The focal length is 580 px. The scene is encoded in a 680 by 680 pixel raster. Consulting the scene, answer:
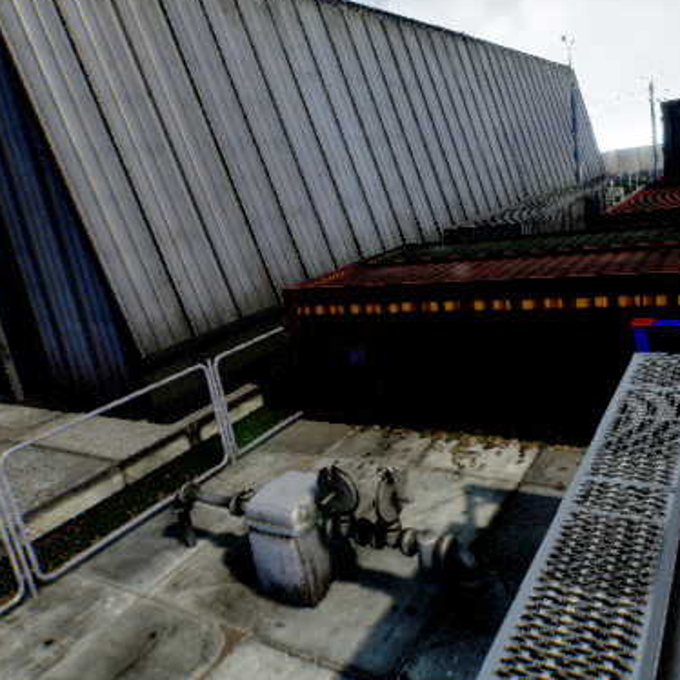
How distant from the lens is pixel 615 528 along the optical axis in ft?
10.1

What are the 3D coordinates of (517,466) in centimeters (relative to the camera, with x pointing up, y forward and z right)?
(-209, 953, 299)

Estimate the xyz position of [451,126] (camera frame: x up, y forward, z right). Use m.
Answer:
(10.32, 26.94, 5.44)

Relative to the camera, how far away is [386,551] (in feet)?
26.9

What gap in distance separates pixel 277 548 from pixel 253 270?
9.79m

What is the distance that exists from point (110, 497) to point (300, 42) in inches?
606

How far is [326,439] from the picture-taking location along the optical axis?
12152 mm

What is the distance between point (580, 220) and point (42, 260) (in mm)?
18792

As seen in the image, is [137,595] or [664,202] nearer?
[137,595]

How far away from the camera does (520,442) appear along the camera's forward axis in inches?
401

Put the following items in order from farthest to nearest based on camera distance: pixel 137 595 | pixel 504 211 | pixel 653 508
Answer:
pixel 504 211 > pixel 137 595 > pixel 653 508

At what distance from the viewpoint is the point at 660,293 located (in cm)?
806

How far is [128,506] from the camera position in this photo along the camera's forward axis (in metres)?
11.5

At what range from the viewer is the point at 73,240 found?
545 inches

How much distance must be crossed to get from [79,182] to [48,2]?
411 centimetres

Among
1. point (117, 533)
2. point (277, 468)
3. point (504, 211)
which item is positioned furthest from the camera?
point (504, 211)

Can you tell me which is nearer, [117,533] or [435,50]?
[117,533]

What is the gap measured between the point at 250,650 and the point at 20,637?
3.29m

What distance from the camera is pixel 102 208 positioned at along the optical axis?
13.2m

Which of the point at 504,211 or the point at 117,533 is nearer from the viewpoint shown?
the point at 117,533

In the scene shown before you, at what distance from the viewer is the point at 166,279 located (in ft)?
45.8

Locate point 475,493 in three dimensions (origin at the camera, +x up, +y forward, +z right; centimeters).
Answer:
(-238, 905, 216)

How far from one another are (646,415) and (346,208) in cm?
1609
